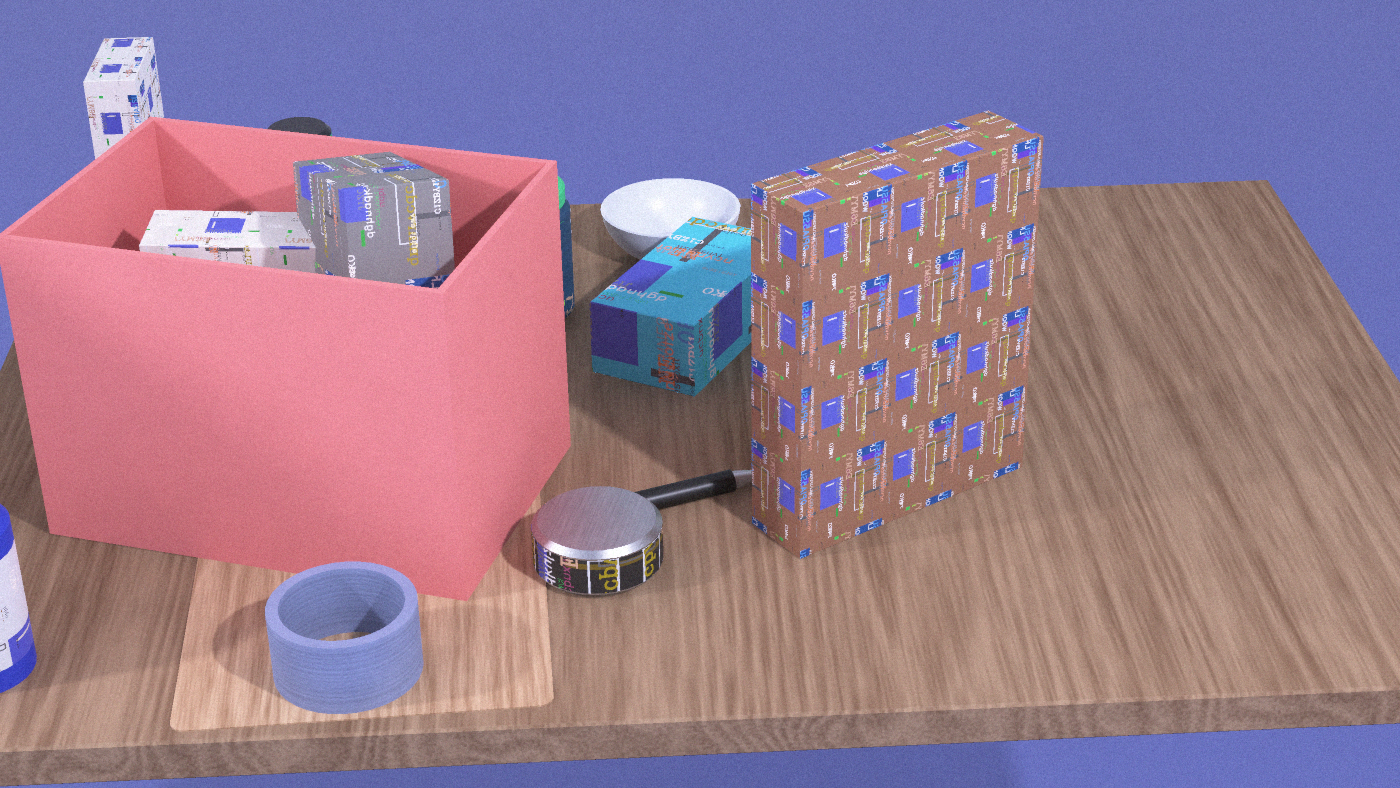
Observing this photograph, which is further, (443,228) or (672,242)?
(672,242)

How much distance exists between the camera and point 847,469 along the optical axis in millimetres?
1486

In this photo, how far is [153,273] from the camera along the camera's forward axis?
1403 millimetres

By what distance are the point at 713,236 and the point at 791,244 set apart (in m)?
0.394

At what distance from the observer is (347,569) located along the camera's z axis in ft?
4.614

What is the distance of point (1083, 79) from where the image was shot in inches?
179.66

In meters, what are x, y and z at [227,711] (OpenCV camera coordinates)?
(-0.281, 0.189, 1.361)

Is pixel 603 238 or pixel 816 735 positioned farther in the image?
pixel 603 238

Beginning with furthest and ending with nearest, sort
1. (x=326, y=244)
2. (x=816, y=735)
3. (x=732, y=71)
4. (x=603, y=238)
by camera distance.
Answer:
(x=732, y=71), (x=603, y=238), (x=326, y=244), (x=816, y=735)

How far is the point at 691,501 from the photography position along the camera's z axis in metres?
1.553

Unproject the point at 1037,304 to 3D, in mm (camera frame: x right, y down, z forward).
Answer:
(266, -71, 1804)

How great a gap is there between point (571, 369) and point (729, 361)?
11.9cm

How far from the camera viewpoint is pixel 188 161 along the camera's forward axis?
1593mm

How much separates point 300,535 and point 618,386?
31.6 centimetres

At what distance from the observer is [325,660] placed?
133.8cm

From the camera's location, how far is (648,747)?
53.51 inches

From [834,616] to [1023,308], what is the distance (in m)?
0.251
